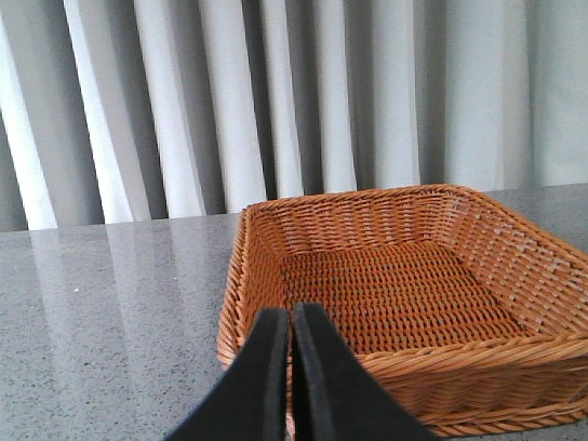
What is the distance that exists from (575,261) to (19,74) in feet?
2.224

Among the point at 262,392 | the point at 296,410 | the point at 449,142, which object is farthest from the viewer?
the point at 449,142

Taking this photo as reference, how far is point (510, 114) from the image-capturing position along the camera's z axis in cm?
72.3

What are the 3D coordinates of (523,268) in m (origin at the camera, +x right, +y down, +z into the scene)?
(0.174, 0.036, 0.402)

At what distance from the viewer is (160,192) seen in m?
0.794

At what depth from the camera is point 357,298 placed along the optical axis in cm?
44.7

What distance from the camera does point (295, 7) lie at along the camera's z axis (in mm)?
698

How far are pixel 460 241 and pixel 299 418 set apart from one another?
44.4cm

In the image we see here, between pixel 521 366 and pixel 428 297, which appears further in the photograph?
pixel 428 297

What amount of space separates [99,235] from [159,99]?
0.198 metres

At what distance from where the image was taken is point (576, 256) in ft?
1.171

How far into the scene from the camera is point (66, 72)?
0.736m

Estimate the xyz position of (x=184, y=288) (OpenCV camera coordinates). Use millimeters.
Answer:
(-107, 66, 522)

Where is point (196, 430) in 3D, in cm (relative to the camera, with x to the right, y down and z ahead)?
(-1.3, 2.7, 6.9)

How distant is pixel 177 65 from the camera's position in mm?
702

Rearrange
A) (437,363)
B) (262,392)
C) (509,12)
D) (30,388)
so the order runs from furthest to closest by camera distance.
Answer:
(509,12) → (30,388) → (437,363) → (262,392)

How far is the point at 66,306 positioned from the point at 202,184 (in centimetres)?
30.5

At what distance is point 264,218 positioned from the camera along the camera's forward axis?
1.789ft

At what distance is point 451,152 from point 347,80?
183 mm

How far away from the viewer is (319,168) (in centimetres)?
77.8

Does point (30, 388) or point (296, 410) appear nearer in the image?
point (296, 410)

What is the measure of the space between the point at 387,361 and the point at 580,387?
0.374ft
